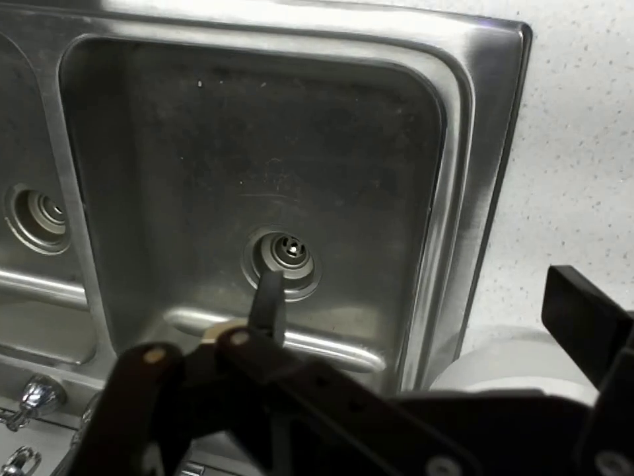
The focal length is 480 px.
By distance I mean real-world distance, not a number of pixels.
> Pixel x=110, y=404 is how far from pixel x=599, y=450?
0.084 m
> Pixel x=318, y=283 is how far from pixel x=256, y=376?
0.542 m
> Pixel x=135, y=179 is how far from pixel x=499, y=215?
0.425 m
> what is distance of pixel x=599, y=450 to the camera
0.071 m
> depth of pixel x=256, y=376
0.098 m
